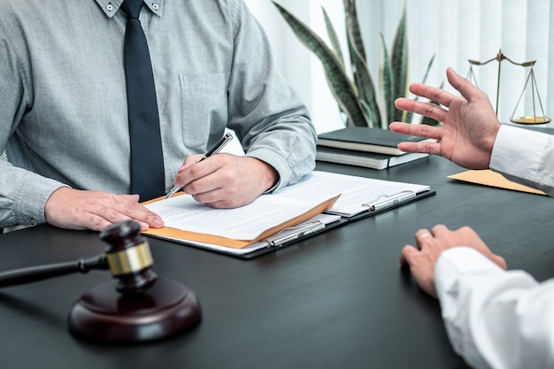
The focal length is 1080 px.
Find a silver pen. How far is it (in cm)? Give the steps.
Position in the image: (206, 156)
Edge pixels: (165, 197), (230, 134)
Apparent span = sqrt((230 - 165)^2 + (197 - 134)^2) = 91 px
True span: about 12.2 cm
Depth = focal length * true span / apparent span = 1080 * 12.2 / 91 = 144.8 cm
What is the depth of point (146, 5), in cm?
161.8
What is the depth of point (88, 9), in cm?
157.7
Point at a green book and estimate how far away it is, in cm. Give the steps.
Position in the image: (365, 140)
Edge pixels: (318, 138), (426, 139)
Apparent span = sqrt((426 - 318)^2 + (139 - 138)^2) = 108 px
True span: about 17.0 cm
Depth = focal length * true span / apparent span = 1080 * 17.0 / 108 = 170.0 cm
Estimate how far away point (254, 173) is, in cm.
145.9
